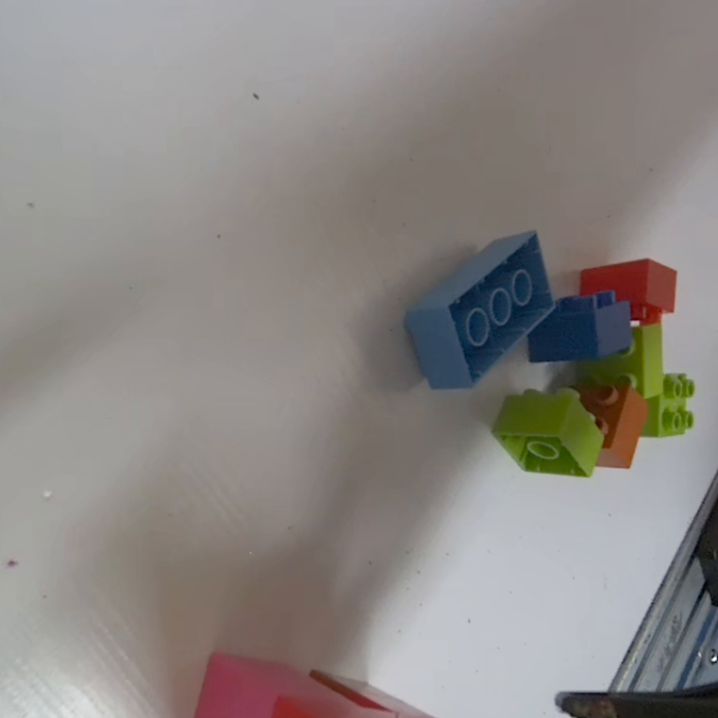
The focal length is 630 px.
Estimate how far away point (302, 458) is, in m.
0.214
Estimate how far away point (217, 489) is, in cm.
19.5
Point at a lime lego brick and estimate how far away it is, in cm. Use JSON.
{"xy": [547, 429], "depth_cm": 25.8}
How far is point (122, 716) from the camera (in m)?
0.180
